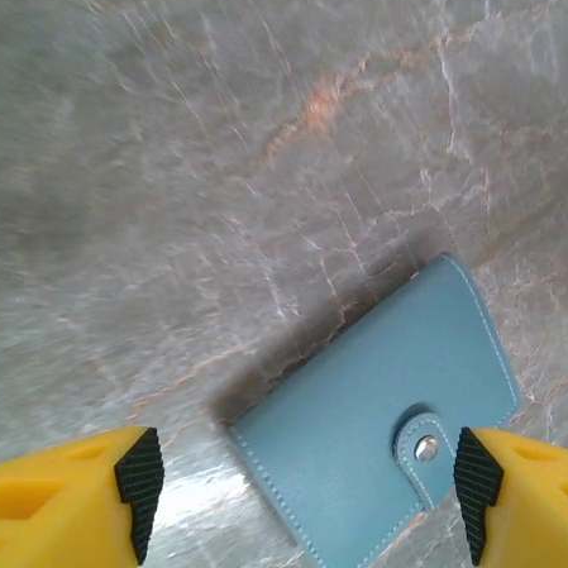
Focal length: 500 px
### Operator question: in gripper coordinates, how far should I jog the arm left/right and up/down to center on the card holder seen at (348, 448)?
The gripper should go 1.4 centimetres to the right and 5.3 centimetres down.

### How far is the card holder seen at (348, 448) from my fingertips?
Close to 7.6 centimetres.

